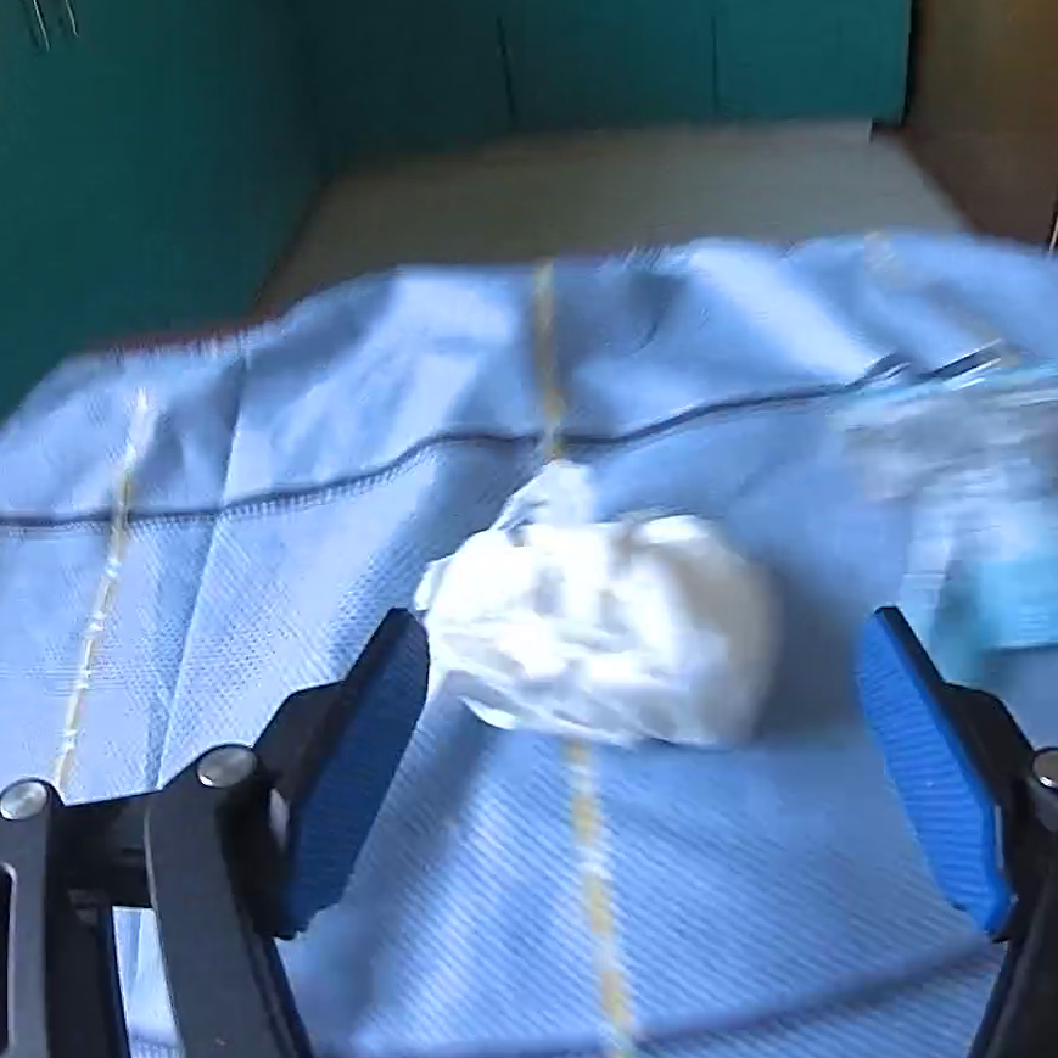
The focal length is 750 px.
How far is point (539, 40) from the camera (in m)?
1.337
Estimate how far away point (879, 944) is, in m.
0.119
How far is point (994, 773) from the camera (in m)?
0.072
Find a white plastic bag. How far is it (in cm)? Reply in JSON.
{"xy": [564, 622], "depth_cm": 13.6}
